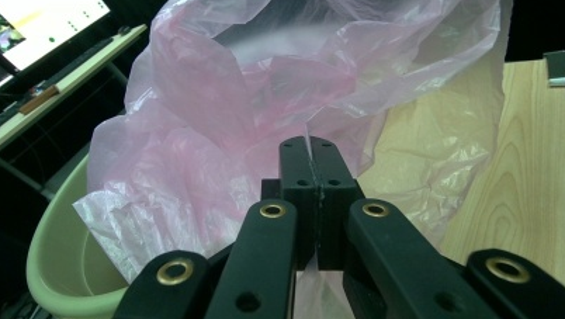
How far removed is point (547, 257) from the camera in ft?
0.769

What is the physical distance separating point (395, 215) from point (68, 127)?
2.123 meters

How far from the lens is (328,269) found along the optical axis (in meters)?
0.088

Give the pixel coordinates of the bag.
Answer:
(215, 131)

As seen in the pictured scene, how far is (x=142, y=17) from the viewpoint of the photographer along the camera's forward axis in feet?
6.589

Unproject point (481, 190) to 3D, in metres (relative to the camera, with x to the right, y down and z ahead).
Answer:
(0.193, 0.030, 0.295)

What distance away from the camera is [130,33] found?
1588 mm

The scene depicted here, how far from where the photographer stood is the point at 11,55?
1471mm

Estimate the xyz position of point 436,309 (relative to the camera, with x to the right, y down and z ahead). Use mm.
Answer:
(23, 23, 46)

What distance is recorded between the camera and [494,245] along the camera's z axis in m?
0.259

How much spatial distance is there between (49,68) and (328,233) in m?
2.034

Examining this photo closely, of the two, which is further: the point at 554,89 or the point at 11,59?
the point at 11,59

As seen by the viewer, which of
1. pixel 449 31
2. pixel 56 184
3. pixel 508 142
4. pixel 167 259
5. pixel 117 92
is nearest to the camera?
pixel 167 259

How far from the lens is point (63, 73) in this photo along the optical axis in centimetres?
153.1

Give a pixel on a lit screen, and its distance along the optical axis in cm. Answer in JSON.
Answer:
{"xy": [33, 18], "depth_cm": 151.4}

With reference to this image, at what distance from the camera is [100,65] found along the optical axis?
1.441 metres

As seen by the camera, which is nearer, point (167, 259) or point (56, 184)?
point (167, 259)

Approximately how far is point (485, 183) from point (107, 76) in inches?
82.26

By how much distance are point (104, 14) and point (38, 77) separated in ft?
1.680
